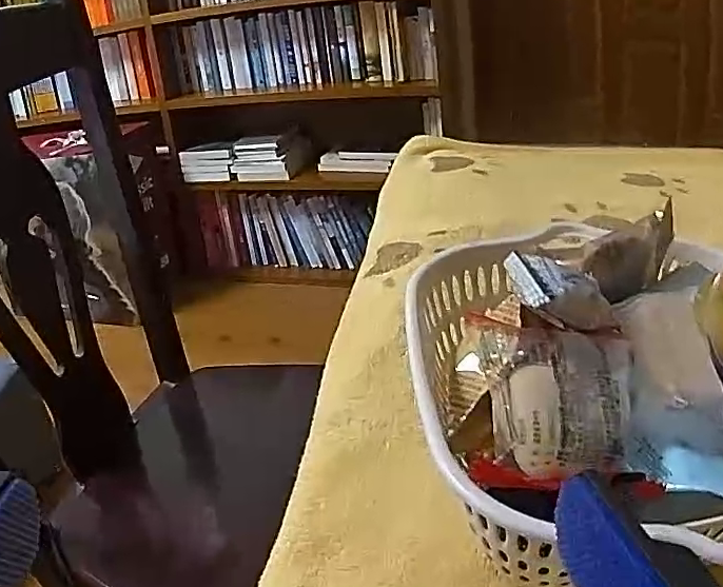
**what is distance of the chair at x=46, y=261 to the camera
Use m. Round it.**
about 0.6 m

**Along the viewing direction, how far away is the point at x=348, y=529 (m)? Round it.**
about 0.2 m

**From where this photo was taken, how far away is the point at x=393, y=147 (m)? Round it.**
about 1.8 m

